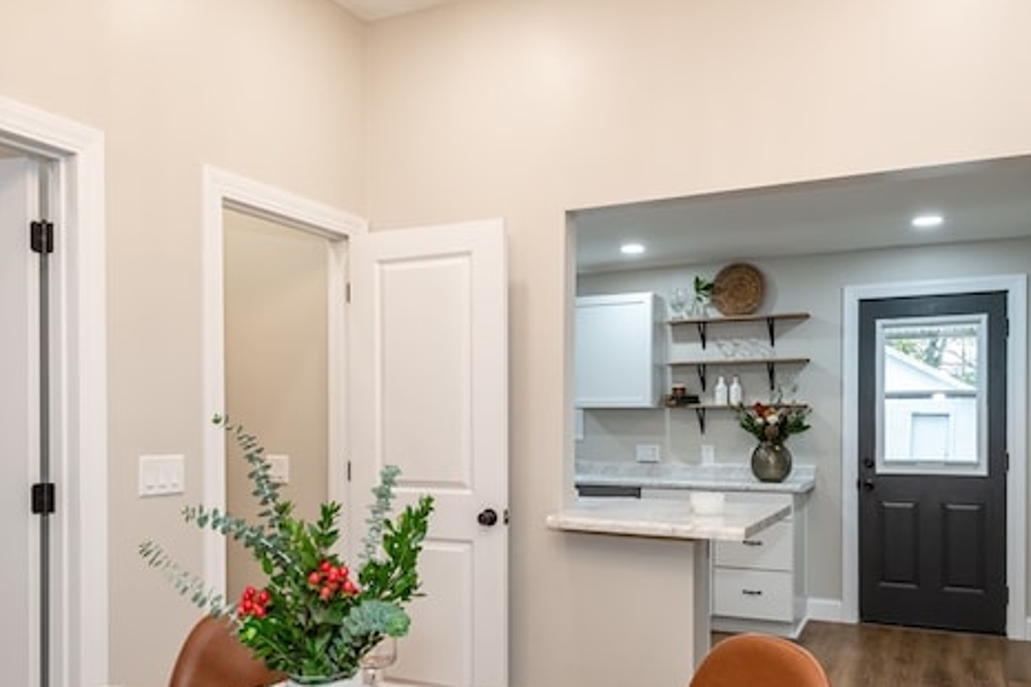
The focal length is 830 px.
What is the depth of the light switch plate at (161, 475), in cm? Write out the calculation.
Edge pixels: (138, 475), (185, 475)
True span: about 14.2 cm
Span in the image = 185 - 138 = 47 px
Depth = focal length * true span / span in the image = 830 * 14.2 / 47 = 250.8 cm
